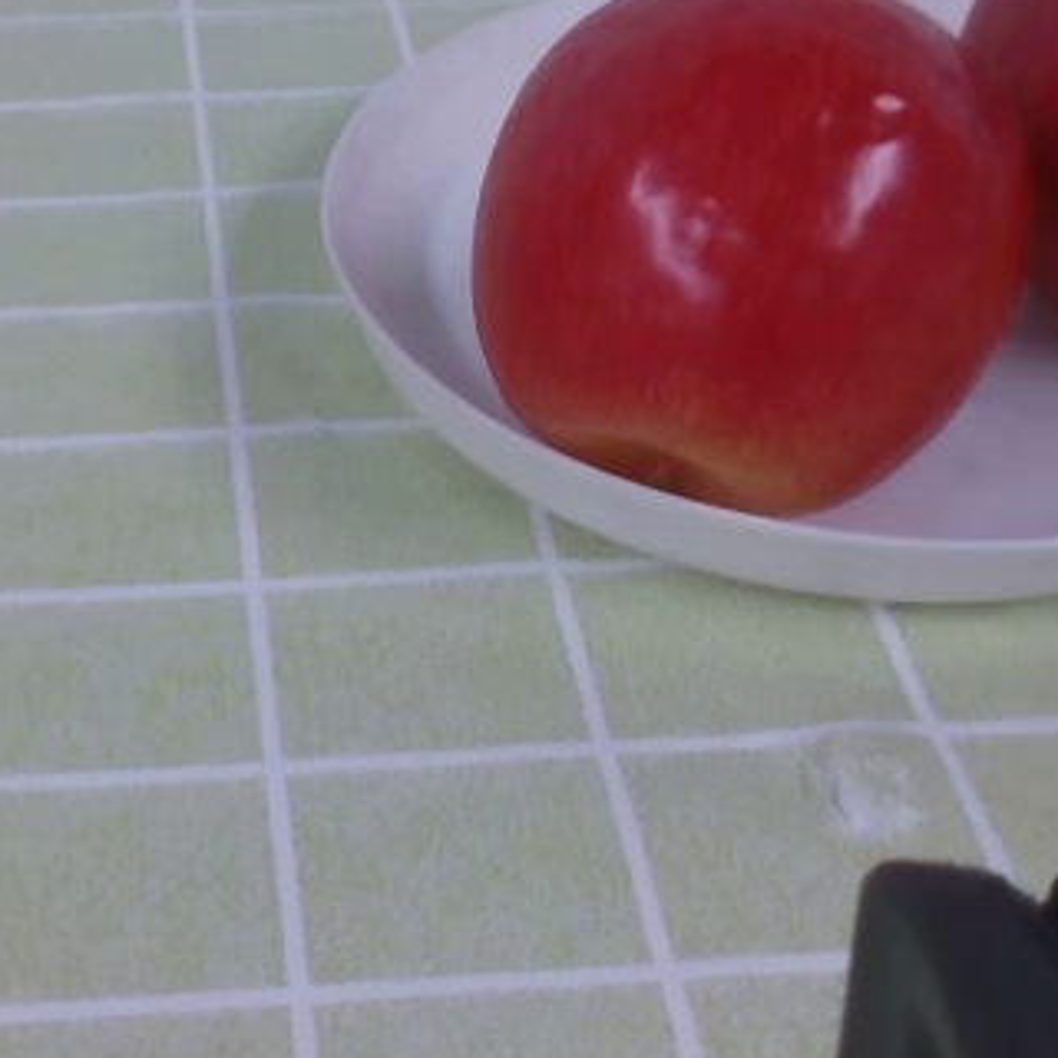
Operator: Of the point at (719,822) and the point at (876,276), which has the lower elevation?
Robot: It's the point at (719,822).
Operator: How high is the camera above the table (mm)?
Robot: It's 213 mm up.
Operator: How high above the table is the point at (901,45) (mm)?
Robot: It's 78 mm up.
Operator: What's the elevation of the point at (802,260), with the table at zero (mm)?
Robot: Its height is 60 mm.
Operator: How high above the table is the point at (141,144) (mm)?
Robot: It's 0 mm up.
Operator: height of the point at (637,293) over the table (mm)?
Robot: It's 53 mm up.
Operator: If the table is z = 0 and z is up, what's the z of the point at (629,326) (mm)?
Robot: It's 49 mm up.
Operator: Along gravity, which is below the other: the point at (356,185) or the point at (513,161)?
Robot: It's the point at (356,185).
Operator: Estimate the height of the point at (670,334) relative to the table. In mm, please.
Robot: Its height is 49 mm.
